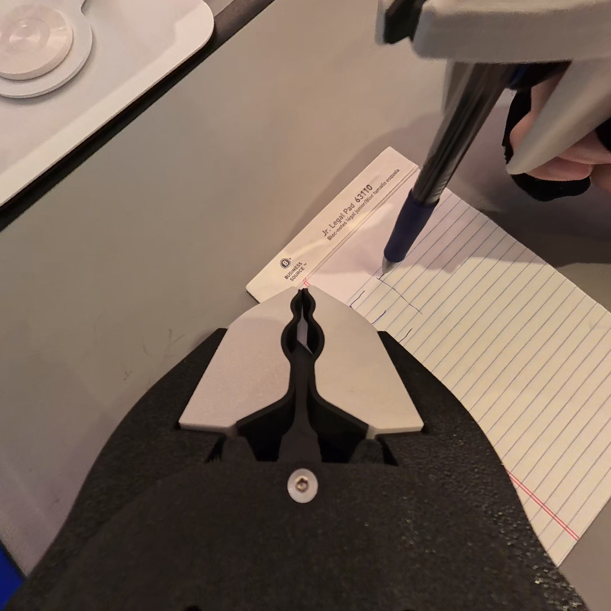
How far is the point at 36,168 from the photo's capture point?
0.166 metres

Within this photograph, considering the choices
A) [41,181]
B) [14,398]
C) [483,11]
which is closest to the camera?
[483,11]

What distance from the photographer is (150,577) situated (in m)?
0.038

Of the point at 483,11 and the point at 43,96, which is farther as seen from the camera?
the point at 43,96

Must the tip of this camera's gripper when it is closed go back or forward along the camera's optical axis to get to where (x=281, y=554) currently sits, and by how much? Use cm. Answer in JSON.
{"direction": "back", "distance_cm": 10.3}

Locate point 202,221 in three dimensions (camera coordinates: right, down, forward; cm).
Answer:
(-6.4, -5.2, 16.0)

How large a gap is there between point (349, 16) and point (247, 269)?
20.1 cm

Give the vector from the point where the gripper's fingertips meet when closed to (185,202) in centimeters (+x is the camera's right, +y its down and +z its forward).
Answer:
(-7.5, -5.7, 1.8)

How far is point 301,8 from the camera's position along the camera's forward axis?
7.41 inches

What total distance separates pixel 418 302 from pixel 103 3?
31.4 centimetres

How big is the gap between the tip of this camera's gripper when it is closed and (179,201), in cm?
10.0

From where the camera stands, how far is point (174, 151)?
0.558 feet

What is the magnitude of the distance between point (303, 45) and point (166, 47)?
3.81 inches

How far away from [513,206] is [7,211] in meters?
0.319

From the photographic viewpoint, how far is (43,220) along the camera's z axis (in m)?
0.164

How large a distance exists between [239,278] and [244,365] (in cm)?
8.2

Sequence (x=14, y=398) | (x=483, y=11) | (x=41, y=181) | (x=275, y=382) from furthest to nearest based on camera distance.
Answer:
(x=41, y=181)
(x=14, y=398)
(x=275, y=382)
(x=483, y=11)

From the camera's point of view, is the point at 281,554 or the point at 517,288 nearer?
the point at 281,554

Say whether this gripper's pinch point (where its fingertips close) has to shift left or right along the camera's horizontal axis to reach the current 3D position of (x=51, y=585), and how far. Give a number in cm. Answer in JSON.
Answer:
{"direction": "left", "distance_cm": 3.9}

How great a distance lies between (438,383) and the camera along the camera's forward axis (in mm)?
76

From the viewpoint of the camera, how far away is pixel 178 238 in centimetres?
15.8

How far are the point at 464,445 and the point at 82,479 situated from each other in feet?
0.594

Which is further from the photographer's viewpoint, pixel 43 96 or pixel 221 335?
pixel 43 96

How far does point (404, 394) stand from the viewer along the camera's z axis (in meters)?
0.073

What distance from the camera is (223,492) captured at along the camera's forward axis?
1.89 inches

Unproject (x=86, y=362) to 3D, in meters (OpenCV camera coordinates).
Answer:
(-0.125, 0.032, 0.146)

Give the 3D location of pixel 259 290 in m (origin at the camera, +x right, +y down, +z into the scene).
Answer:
(-0.027, -0.009, 0.150)
